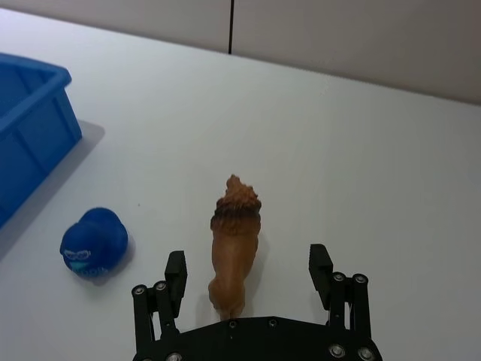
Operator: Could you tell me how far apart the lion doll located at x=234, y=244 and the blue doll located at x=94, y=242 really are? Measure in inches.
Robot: 3.7 inches
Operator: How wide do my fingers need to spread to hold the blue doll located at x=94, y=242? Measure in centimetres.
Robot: 4.6 centimetres
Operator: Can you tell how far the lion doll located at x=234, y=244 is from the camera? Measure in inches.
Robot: 7.2 inches
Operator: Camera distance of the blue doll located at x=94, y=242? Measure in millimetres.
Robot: 193 millimetres
